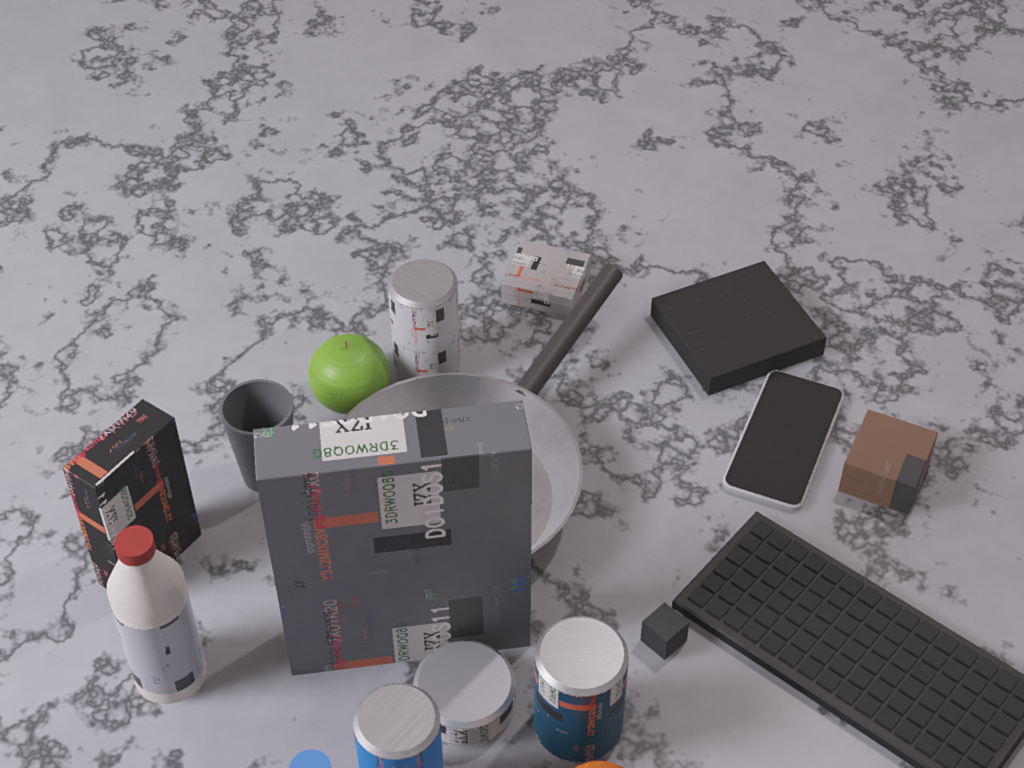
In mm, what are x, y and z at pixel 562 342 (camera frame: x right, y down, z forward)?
(49, -40, 1627)

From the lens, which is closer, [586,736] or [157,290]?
[586,736]

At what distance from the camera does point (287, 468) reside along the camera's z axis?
1250 mm

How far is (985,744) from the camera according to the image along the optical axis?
4.515 ft

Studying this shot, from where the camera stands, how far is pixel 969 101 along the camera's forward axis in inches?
77.24

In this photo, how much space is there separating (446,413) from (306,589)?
194 millimetres

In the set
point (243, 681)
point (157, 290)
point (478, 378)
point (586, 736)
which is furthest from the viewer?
point (157, 290)

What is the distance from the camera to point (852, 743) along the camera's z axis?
1.395 m

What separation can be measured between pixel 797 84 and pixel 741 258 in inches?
12.23

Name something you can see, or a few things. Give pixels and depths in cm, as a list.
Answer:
- bottle (155, 619): 133.2 cm

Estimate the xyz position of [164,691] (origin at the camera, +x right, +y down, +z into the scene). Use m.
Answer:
(-0.290, 0.257, 1.407)

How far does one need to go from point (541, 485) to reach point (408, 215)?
1.327 ft

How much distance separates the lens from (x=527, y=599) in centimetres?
140.6

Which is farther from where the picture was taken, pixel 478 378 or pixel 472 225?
pixel 472 225

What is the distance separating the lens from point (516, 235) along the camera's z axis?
1811 millimetres

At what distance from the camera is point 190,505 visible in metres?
1.503

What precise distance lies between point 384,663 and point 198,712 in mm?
161

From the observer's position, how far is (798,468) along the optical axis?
1582 mm
